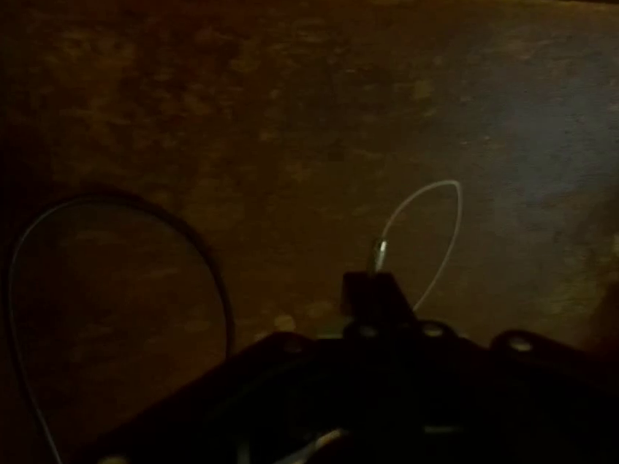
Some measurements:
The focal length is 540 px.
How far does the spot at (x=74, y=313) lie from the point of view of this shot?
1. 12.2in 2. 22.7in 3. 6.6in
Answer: 1
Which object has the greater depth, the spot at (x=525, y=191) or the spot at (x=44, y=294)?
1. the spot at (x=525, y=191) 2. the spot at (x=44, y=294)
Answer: 1
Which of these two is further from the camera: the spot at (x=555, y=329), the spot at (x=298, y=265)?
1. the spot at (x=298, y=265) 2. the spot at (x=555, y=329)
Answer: 2
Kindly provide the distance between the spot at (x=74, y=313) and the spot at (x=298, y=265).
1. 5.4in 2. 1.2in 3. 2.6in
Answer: 1
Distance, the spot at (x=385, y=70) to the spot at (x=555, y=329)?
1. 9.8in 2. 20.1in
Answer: 1
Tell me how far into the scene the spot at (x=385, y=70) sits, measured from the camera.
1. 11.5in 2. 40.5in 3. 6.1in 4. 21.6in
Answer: 1
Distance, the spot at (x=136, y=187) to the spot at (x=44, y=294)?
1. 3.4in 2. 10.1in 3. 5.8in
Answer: 1
